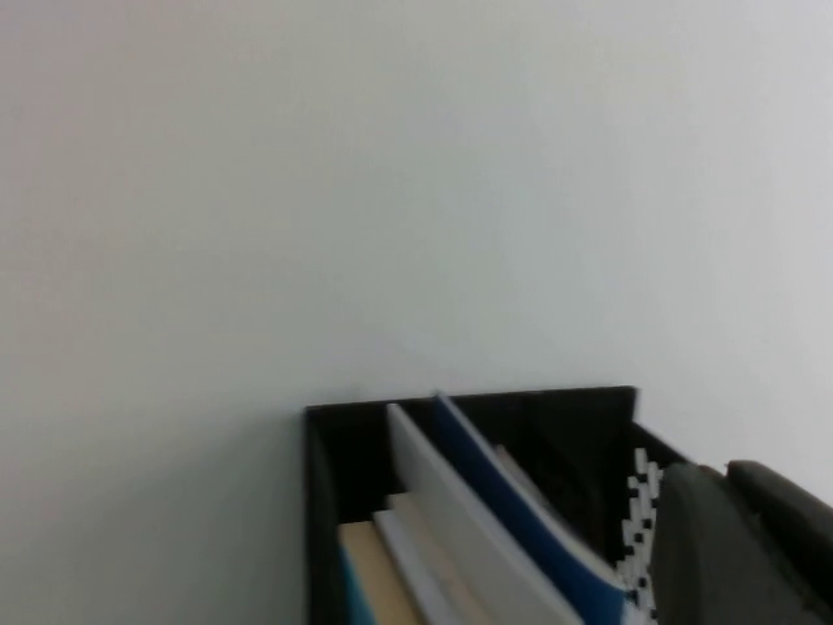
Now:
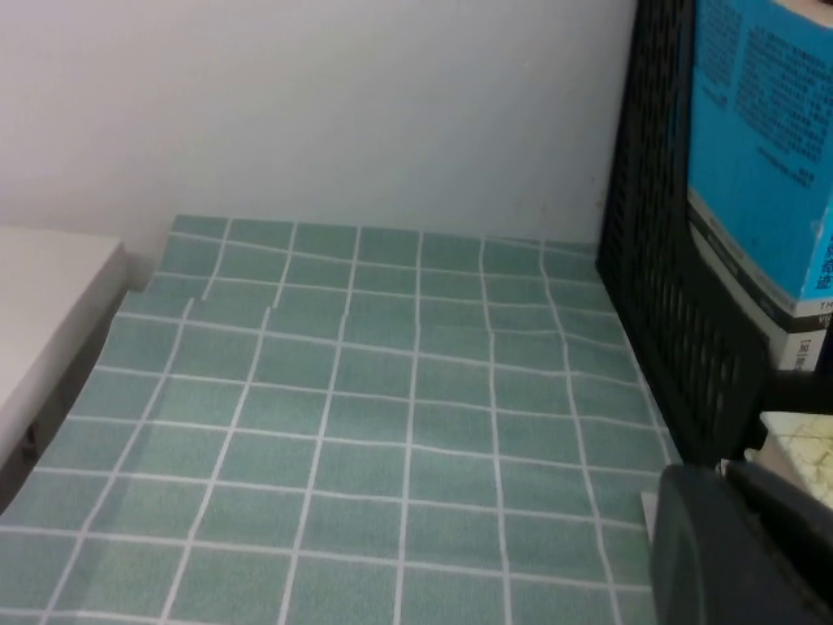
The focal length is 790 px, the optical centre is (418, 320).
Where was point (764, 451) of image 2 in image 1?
out of view
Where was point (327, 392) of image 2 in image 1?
out of view
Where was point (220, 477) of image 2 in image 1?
out of view
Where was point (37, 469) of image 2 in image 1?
out of view
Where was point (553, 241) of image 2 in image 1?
out of view
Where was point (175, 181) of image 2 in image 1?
out of view
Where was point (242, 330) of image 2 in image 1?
out of view
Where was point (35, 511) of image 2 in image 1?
out of view
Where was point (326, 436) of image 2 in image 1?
out of view
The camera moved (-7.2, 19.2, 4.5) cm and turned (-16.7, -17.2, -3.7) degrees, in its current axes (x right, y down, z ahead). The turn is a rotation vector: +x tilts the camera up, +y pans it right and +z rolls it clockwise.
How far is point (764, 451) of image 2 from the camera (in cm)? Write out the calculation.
Same point in image 1: out of view, so can't triangulate
Depth ≈ 36.0 cm
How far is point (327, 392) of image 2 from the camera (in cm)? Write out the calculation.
Same point in image 1: out of view, so can't triangulate
Depth ≈ 44.7 cm
